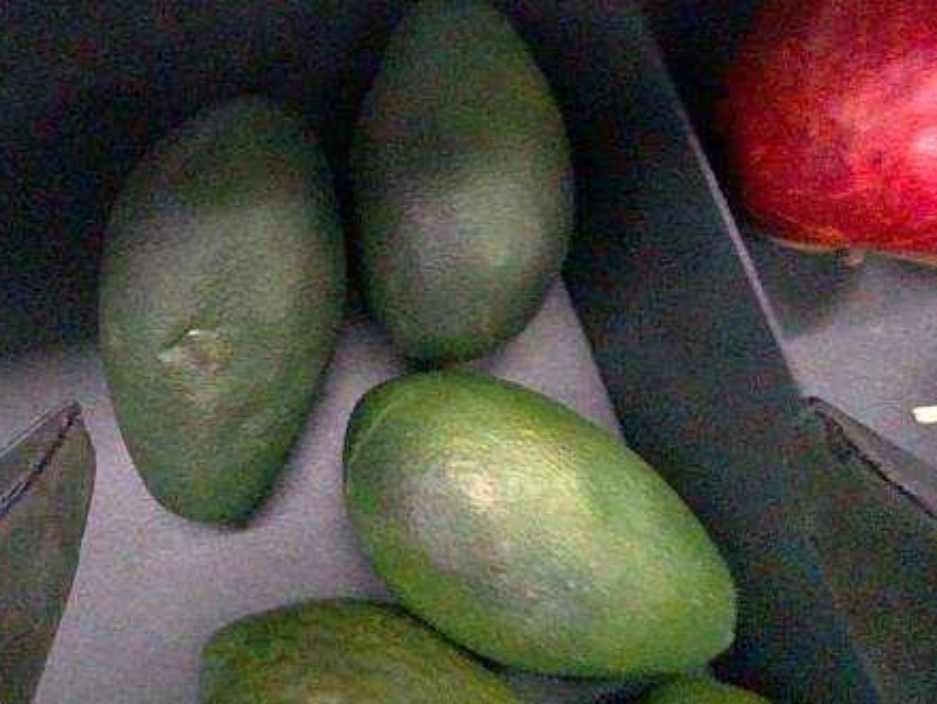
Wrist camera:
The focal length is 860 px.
Operator: Could you estimate how far the avocado at [221, 255] is from the camera, in cm?
Robot: It's about 18.2 cm away.
Operator: how far left-right is the avocado at [221, 255] relative to the hand
Measure in cm.
Robot: Approximately 3.6 cm left.
